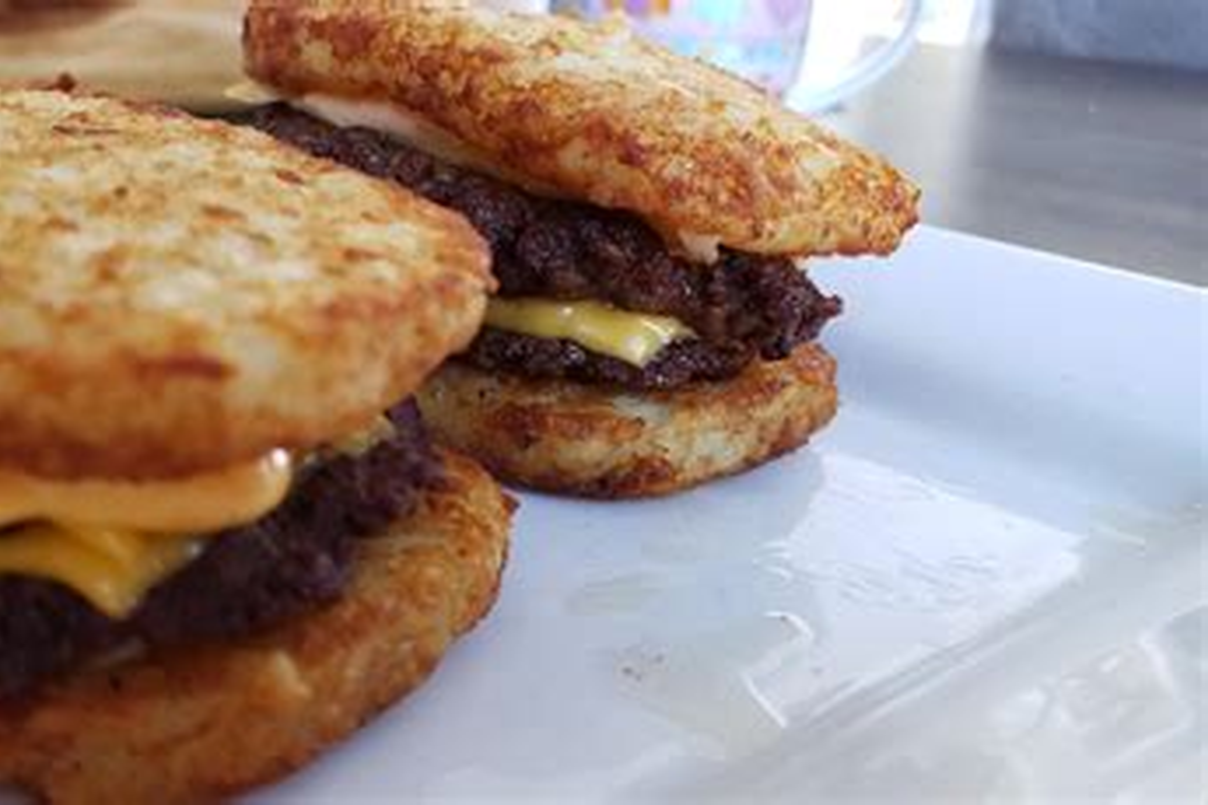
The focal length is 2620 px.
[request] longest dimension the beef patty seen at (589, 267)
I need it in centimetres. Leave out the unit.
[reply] 8.5
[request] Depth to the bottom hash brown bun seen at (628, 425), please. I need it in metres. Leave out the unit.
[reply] 0.357
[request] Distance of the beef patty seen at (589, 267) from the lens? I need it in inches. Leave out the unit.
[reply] 14.2
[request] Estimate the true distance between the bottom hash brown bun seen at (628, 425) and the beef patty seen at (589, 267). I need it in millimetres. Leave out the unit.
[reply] 22
